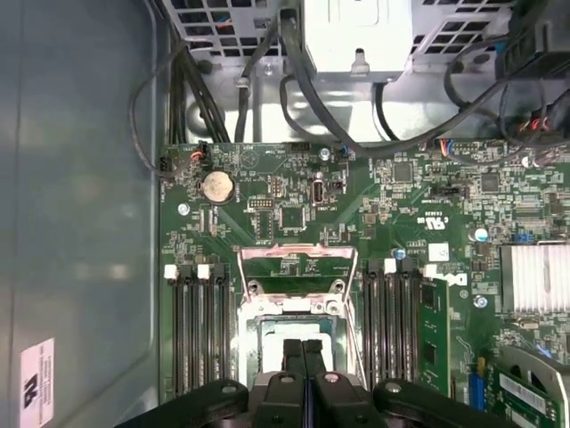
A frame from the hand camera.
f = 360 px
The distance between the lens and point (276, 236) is 234 mm.
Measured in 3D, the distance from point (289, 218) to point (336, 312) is 67 mm.
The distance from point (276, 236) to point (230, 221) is 32 mm.
